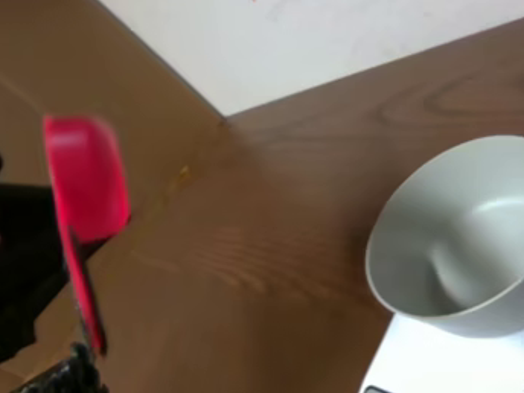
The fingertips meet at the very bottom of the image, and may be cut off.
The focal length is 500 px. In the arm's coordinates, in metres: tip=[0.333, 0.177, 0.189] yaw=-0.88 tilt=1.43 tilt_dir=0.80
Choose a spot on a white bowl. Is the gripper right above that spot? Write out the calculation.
White bowl: pixel (472, 252)
Where the gripper would land: below the image
Error right in the image: about 0.001 m
Error up in the image: about 0.176 m
Image right, in the arm's axes = (cos(yaw), sin(yaw)) = (cos(-0.88), sin(-0.88)) = (0.637, -0.771)
Image up, in the arm's axes = (-sin(yaw), cos(yaw)) = (0.771, 0.637)
Move = error right * image right + error up * image up = 0.001 * (0.637, -0.771) + 0.176 * (0.771, 0.637) = (0.136, 0.111) m
Goal = tip + move = (0.333, 0.177) + (0.136, 0.111) = (0.469, 0.288) m
Length of the move = sqrt(0.136^2 + 0.111^2) = 0.176 m
Lined up (within 0.02 m)? 0.176 >= 0.02, so no
